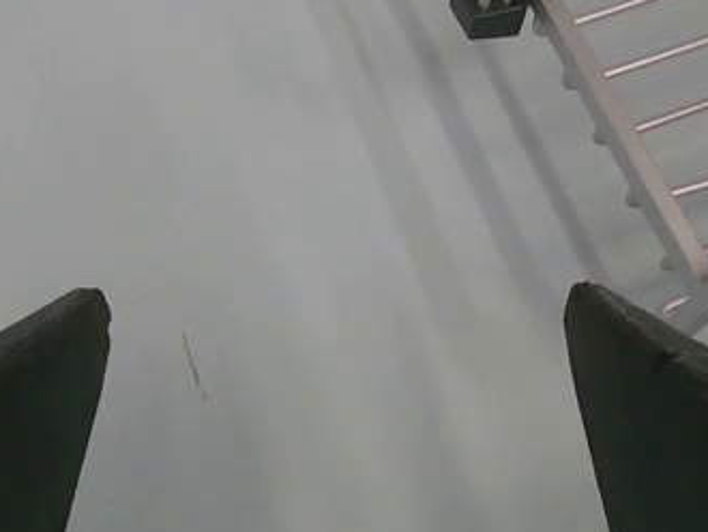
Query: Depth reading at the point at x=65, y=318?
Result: 137 mm
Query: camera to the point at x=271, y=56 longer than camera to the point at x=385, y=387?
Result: Yes
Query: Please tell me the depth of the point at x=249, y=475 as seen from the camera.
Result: 281 mm
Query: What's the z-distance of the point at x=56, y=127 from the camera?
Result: 326 mm
